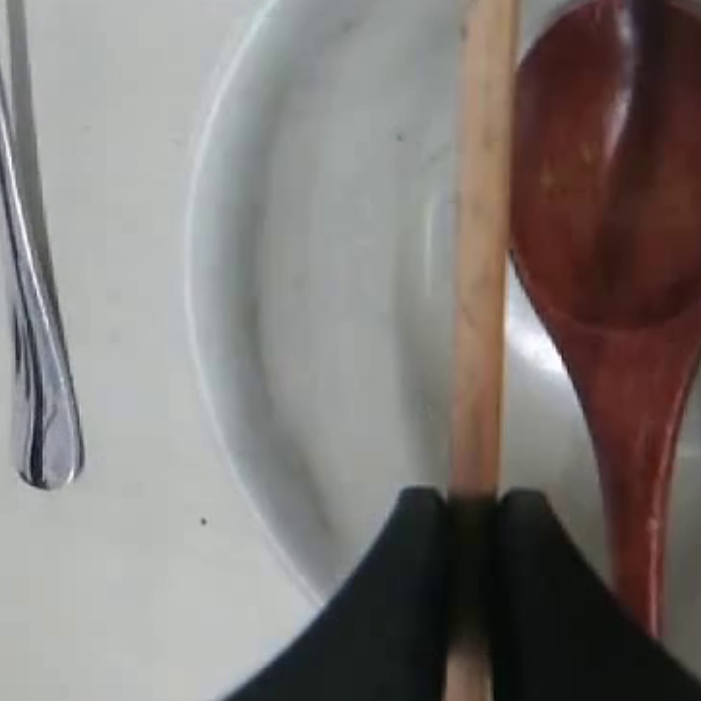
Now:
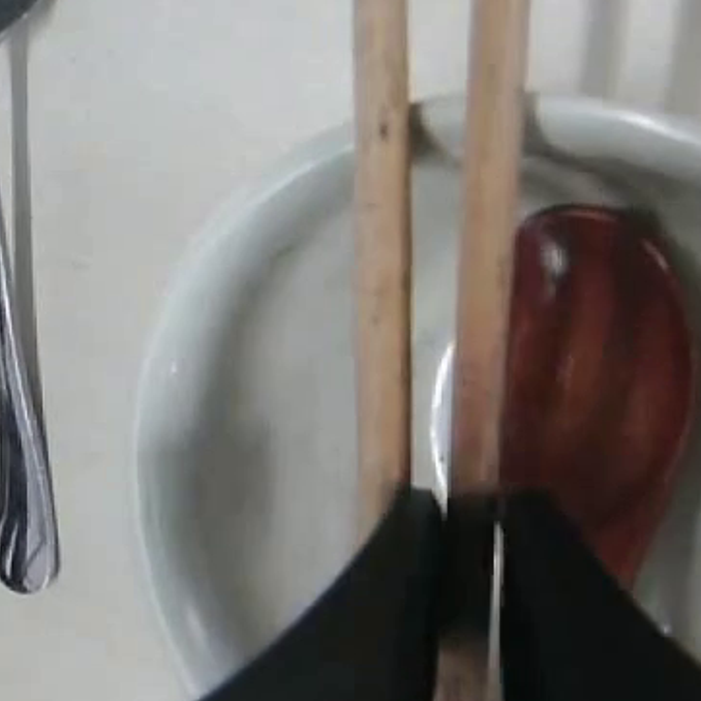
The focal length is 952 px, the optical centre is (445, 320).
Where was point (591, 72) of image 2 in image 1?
out of view
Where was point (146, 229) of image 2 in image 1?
[154, 79]
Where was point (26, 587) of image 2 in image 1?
[48, 484]
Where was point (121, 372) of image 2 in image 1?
[135, 240]
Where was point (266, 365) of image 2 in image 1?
[302, 175]
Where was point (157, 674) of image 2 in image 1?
[189, 559]
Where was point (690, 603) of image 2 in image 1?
out of view
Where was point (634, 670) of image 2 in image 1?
on the gripper
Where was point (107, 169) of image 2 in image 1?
[109, 17]
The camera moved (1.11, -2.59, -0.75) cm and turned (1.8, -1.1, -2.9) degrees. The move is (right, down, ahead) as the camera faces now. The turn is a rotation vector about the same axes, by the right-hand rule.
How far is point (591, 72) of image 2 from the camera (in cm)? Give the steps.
Match in image 1: out of view, so can't triangulate
Depth ≈ 15.7 cm
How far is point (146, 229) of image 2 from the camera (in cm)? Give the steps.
Match in image 1: (154, 79)
Lens distortion: small
Corrected for the turn = (154, 79) rotated by (-1.8, 1.1, 2.9) degrees = (188, 98)
Disparity in y = 98 - 229 = -131 px
Pixels from centre = 98 - 320 = -222 px
Depth = (focal length · move down - pixels from centre · move ahead) / disparity = (952 · (-2.59) - (-222) · (-0.75)) / (-131) = (-2465.68 - 166.5) / (-131) = -2632.18 / (-131) = 20.1 cm
